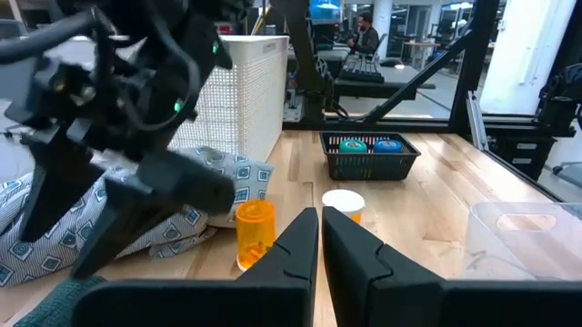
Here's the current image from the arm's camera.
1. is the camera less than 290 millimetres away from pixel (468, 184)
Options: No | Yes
No
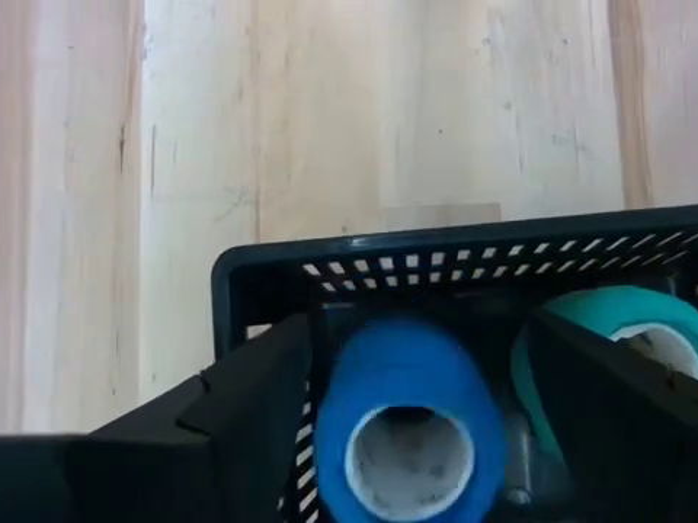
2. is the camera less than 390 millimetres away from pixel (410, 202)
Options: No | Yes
Yes
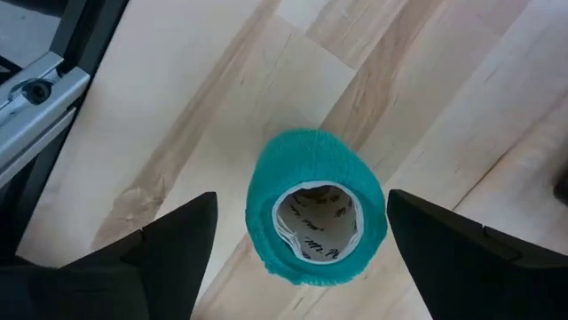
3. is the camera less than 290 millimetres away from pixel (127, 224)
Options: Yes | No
Yes
